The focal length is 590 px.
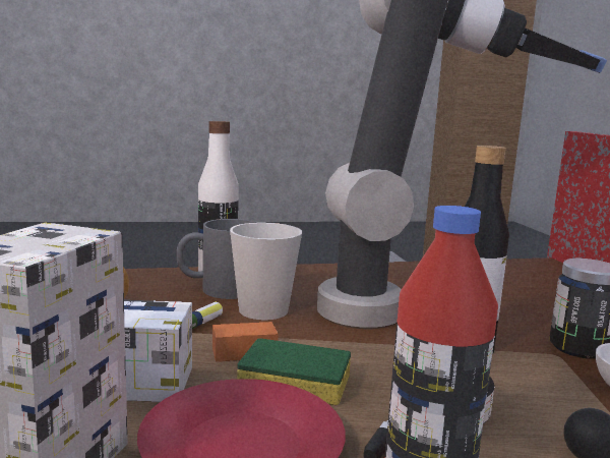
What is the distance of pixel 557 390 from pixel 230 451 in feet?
1.111

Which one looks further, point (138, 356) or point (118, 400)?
point (138, 356)

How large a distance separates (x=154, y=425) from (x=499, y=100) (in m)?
2.399

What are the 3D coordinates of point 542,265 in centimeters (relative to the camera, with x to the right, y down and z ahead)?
(42.2, 6.4, 104.2)

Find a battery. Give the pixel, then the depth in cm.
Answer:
[206,313], 70.6 cm

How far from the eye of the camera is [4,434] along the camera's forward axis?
1.200 ft

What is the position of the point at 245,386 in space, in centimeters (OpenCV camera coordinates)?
(-5.4, 14.4, 53.5)

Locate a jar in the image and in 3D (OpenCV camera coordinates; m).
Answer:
(586, 306), at (0.311, 0.086, 0.649)

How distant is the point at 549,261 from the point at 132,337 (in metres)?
0.817

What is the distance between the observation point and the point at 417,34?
2.190 feet

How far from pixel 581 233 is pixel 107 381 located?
864mm

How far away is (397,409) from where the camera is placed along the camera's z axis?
1.355 feet

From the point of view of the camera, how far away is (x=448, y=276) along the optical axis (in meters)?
0.382

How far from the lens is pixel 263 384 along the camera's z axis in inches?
21.17

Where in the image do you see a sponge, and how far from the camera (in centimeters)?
(298, 366), 55.2 centimeters

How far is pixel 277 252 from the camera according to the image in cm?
70.5

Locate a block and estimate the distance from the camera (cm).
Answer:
(239, 339), 61.4 cm

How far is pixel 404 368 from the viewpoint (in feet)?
1.319

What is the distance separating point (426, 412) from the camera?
0.394 m

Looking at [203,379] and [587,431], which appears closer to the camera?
[587,431]

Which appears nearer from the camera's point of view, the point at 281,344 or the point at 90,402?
the point at 90,402
